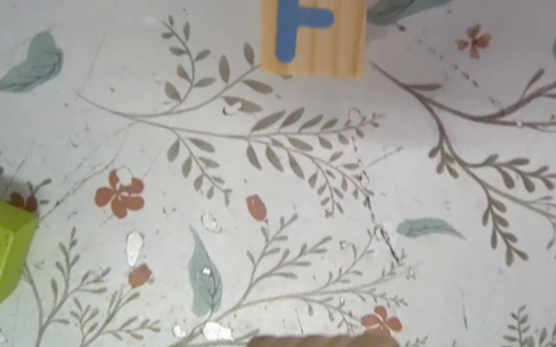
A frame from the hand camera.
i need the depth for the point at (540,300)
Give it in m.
About 0.18 m
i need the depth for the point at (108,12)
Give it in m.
About 0.16 m
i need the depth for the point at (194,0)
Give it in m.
About 0.16 m
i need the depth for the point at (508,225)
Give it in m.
About 0.17 m
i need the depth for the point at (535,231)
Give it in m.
About 0.17 m
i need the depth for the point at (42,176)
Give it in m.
About 0.18 m
